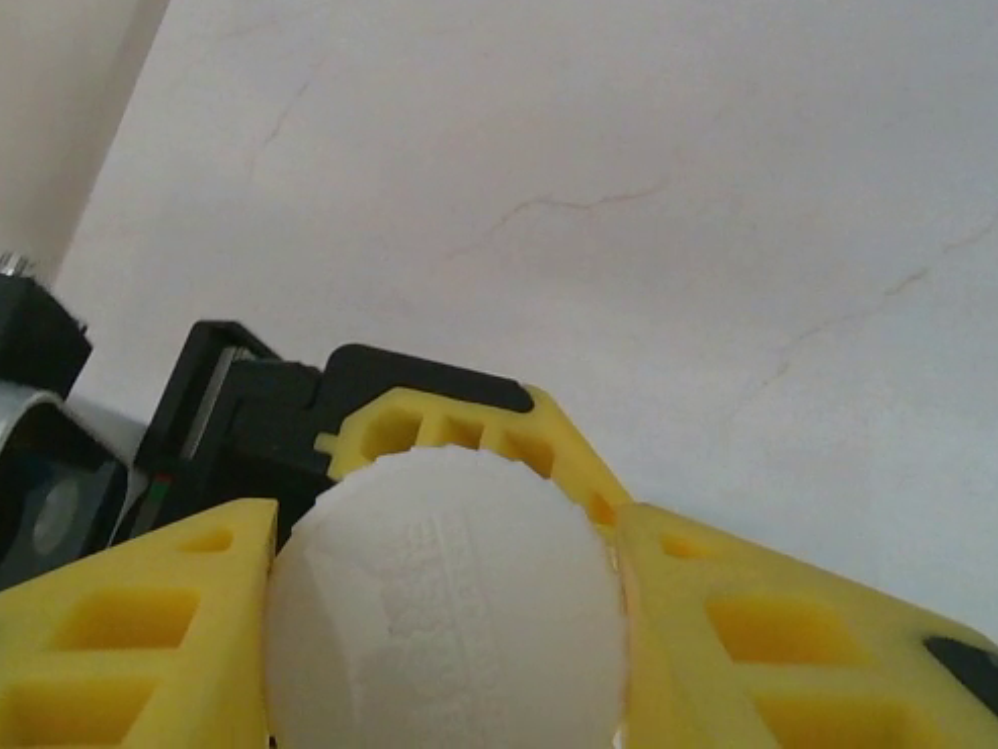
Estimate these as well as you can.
from the fingertips, is the white ribbed plastic screw cap under 3 cm away

yes

